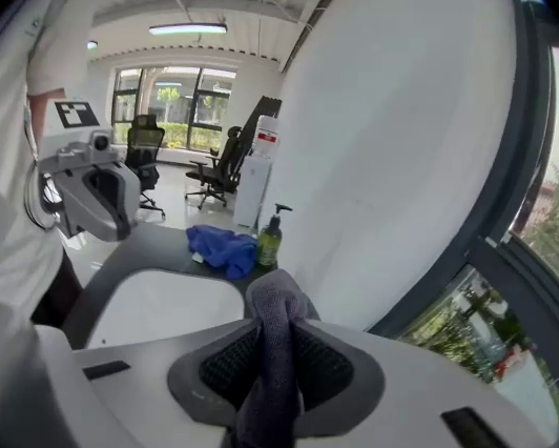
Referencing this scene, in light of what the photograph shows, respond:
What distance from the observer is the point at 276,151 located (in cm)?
161.8

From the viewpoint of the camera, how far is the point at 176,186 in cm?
262.6

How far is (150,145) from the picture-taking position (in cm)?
143.8

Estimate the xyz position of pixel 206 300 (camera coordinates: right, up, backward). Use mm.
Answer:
(-164, -168, -310)

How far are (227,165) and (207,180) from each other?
34.7cm

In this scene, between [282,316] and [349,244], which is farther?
[349,244]

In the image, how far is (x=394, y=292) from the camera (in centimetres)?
33.1

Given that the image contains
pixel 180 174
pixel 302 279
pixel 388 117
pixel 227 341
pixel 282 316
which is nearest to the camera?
pixel 227 341

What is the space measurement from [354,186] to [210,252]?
1.270 ft

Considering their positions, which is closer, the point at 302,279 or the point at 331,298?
the point at 331,298

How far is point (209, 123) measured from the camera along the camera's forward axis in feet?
11.73

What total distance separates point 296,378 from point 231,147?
2.33 meters

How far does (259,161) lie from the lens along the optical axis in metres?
1.69

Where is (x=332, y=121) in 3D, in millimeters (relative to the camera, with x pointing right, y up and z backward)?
(186, 366, -505)

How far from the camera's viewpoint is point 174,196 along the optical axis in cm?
233.0

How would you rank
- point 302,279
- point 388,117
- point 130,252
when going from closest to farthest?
point 388,117, point 130,252, point 302,279

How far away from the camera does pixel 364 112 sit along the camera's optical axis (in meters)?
0.34

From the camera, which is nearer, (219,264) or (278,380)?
(278,380)

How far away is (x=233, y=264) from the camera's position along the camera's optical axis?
39.3 cm

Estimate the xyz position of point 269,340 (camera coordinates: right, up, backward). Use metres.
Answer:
(-0.006, -0.075, -0.087)

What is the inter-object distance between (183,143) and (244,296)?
4.83 m

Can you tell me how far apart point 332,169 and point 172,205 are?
2379mm

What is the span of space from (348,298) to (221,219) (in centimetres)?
203.9
